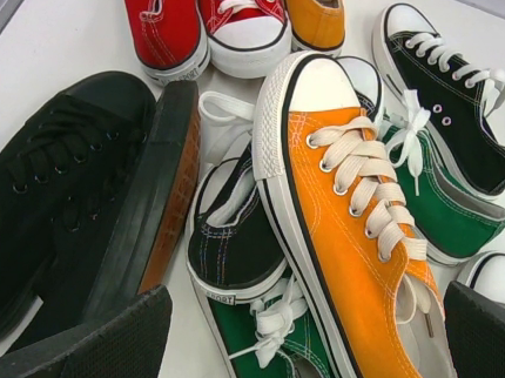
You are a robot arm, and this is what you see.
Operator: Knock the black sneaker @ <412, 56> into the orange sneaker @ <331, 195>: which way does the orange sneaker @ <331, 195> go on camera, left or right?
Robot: Left.
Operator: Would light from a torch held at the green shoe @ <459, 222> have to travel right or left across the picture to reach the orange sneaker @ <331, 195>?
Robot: Left.
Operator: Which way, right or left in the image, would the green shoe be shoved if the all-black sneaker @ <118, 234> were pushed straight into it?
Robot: Right.
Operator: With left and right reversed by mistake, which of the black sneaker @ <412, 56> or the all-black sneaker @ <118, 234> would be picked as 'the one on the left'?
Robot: The black sneaker.
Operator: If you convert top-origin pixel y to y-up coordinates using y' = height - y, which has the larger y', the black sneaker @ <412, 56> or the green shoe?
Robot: The black sneaker.
